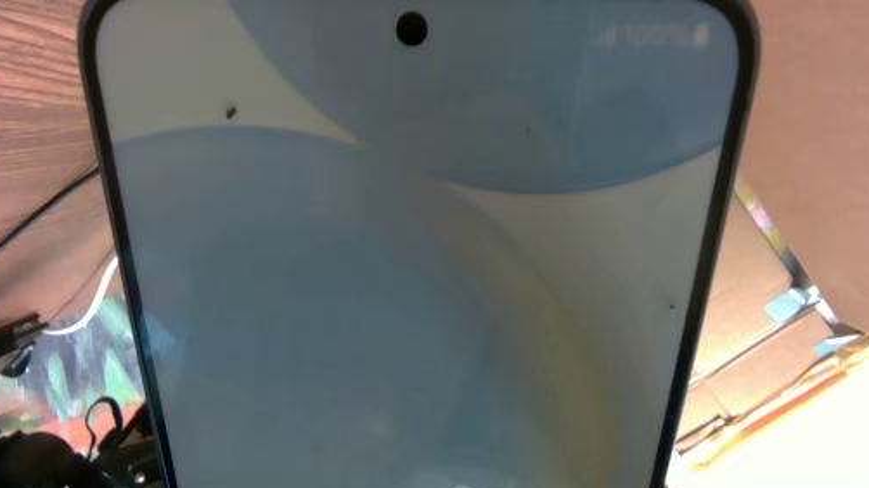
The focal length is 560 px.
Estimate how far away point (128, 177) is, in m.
0.068
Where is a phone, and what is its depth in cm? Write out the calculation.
Location: (418, 179)
Edge pixels: (130, 311), (701, 311)
Span in pixels = 701 − 130 = 571 px
Physical span ≈ 7.4 cm
Distance = focal length × physical span / span in pixels = 560 × 7.4 / 571 = 7.3 cm
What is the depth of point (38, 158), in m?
0.351
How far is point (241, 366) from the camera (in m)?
0.076
